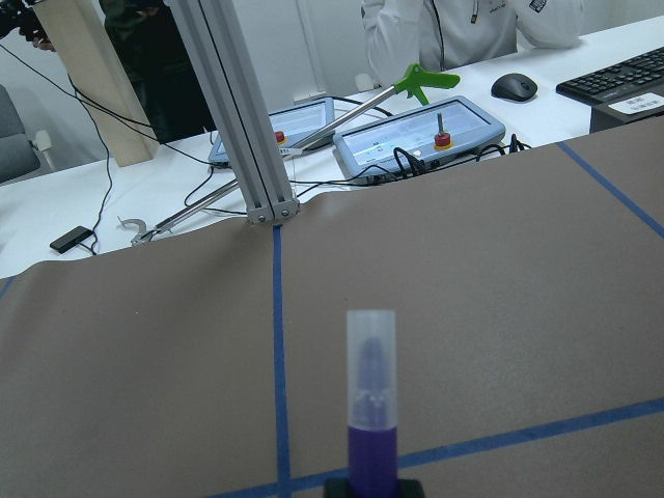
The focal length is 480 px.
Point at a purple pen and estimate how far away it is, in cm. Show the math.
Position in the image: (371, 348)
Edge pixels: (348, 404), (396, 403)
Apparent size = √((396 - 348)² + (404 - 403)²) = 48 px
Real size ≈ 1.4 cm
Distance = focal length · real size / apparent size = 480 · 1.4 / 48 = 14.0 cm
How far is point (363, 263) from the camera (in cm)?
53.8
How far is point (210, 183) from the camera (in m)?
1.036
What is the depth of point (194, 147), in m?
1.224
